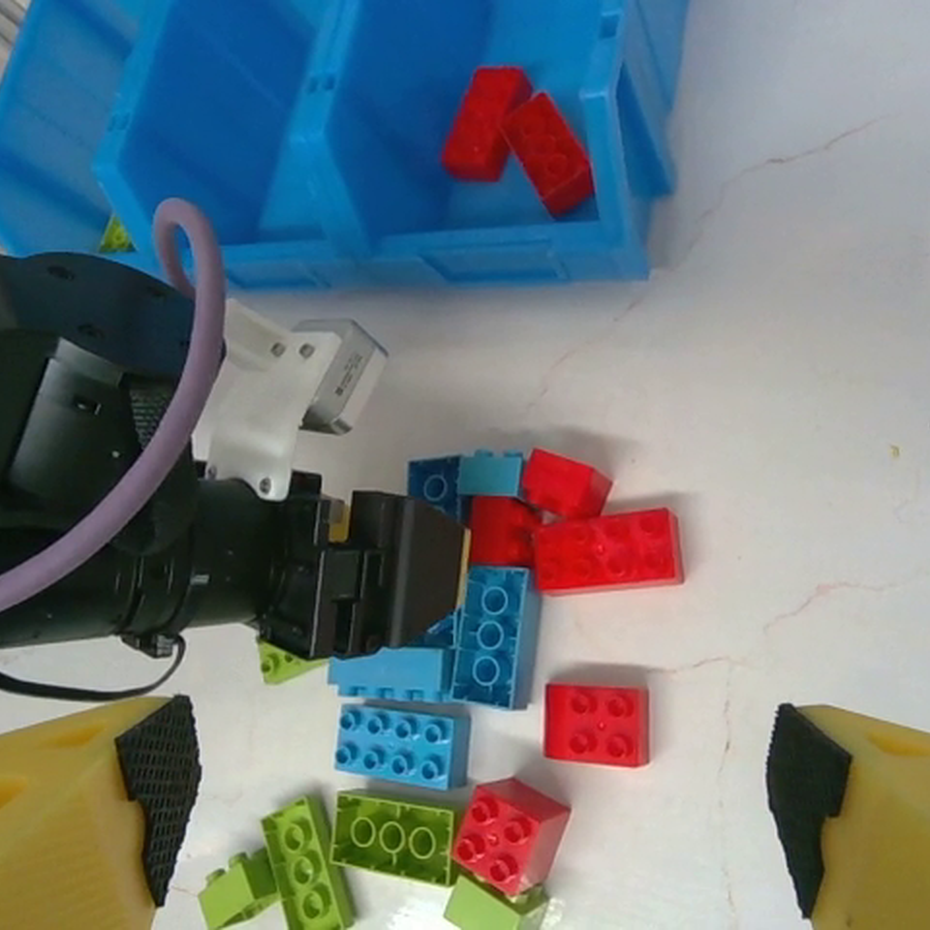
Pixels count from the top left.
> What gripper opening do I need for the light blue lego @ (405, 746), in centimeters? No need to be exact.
about 3 centimeters
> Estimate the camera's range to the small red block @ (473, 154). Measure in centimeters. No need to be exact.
about 43 centimeters
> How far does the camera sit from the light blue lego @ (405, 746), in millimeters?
about 357 millimeters
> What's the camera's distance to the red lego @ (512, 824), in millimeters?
about 303 millimeters
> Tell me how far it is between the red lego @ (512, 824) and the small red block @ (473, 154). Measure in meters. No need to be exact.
about 0.35 meters
